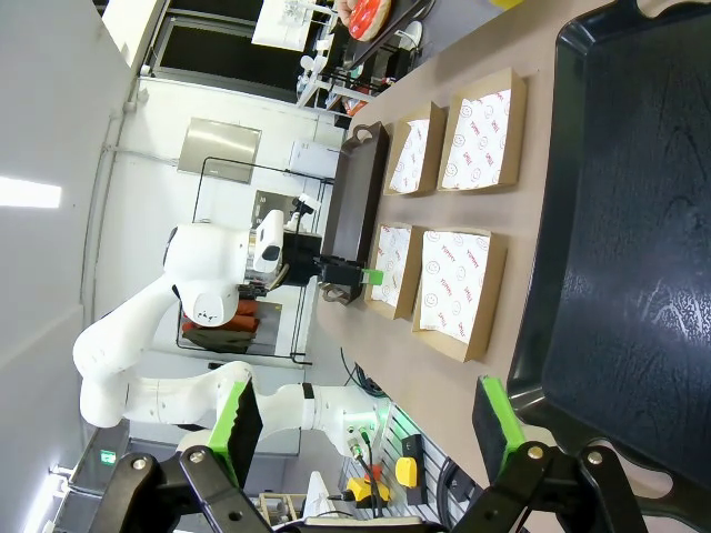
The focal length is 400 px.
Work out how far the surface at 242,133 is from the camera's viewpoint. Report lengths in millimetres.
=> 3974 millimetres
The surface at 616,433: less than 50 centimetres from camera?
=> yes
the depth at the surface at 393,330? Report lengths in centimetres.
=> 65.7 centimetres
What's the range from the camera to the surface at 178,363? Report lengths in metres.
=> 4.053 metres
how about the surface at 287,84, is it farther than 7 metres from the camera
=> no
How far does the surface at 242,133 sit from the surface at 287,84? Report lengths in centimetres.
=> 73.3 centimetres
